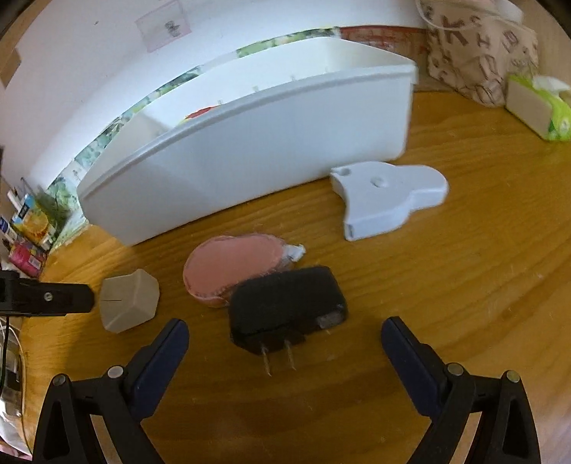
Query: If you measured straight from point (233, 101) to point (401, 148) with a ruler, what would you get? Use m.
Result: approximately 0.135 metres
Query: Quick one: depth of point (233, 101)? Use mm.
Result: approximately 126 millimetres
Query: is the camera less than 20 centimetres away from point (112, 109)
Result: no
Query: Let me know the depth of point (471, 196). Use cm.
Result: approximately 14.2 centimetres
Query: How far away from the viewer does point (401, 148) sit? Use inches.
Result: approximately 6.8 inches
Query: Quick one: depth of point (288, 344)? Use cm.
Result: approximately 11.4 centimetres
